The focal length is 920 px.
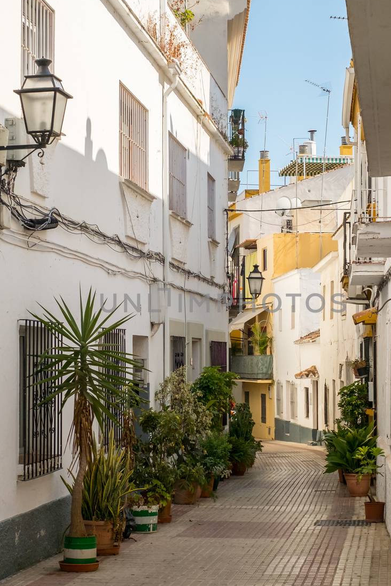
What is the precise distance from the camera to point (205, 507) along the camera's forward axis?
46.0ft

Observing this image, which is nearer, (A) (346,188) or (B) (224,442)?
(B) (224,442)

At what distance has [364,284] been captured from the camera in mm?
14161

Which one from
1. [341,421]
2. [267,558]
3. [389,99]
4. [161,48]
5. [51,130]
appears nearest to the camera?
[389,99]

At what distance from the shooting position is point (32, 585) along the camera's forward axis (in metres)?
8.45

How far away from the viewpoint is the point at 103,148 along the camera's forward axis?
1208 cm

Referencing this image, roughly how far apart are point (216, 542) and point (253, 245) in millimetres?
32869

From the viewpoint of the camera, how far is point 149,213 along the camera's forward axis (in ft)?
47.4

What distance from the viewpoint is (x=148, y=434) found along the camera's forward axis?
13454 mm

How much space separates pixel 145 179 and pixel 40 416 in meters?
5.82

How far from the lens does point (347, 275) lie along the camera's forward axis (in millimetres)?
18130

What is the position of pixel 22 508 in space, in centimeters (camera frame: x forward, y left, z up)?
(911, 170, -213)

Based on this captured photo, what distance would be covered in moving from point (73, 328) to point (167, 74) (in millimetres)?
7544

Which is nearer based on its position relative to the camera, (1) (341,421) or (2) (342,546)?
(2) (342,546)

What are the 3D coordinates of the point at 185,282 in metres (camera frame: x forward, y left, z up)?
(17.08, 0.19, 0.20)

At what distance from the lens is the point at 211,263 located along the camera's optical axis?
20.1 meters

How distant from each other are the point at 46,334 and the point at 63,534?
227 centimetres

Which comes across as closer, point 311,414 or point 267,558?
point 267,558

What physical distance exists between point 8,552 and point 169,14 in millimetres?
10068

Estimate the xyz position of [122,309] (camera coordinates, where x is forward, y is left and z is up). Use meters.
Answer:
(12.96, 1.03, -0.23)

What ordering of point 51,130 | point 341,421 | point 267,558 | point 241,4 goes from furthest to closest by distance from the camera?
point 241,4, point 341,421, point 267,558, point 51,130

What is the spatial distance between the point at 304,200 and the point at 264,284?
4.39 meters

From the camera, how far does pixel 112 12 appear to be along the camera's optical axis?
12550 millimetres
